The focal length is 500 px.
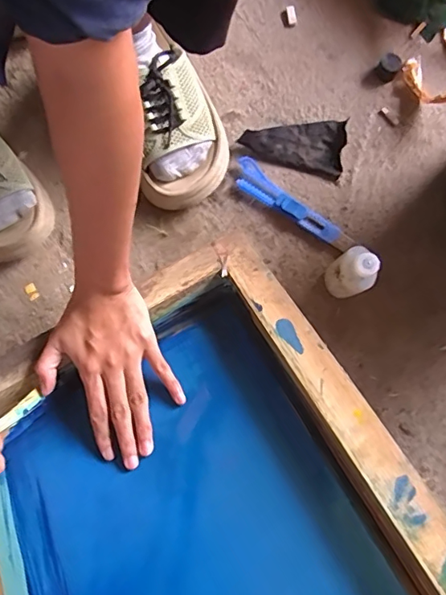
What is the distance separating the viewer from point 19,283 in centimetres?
52.9

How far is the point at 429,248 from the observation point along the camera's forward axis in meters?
0.535

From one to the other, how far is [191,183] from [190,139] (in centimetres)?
4.5

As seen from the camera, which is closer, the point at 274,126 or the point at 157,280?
the point at 157,280

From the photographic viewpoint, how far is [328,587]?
15.40 inches

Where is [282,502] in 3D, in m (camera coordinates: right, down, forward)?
(0.048, 0.161, 0.422)

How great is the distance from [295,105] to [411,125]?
13.5 centimetres

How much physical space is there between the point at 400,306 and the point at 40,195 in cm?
39.2

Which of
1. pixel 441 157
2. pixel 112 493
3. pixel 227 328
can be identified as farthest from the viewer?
pixel 441 157

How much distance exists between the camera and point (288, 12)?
565 mm

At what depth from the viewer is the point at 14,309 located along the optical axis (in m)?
0.525

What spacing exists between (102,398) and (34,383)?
6.8 centimetres

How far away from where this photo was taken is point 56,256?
1.737 feet

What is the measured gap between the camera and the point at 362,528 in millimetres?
402

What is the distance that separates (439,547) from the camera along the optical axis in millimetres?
357

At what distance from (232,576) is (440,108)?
1.678ft

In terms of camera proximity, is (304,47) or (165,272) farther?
(304,47)

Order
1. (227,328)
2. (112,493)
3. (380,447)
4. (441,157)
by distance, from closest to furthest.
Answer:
(380,447) → (112,493) → (227,328) → (441,157)

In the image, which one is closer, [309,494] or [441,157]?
[309,494]

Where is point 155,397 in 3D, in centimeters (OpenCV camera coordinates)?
(-6.1, 8.9, 47.2)

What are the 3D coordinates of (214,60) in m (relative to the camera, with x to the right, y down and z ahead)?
(-0.010, -0.278, 0.561)

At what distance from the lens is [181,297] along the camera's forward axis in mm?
488

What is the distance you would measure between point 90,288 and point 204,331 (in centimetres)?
12.1
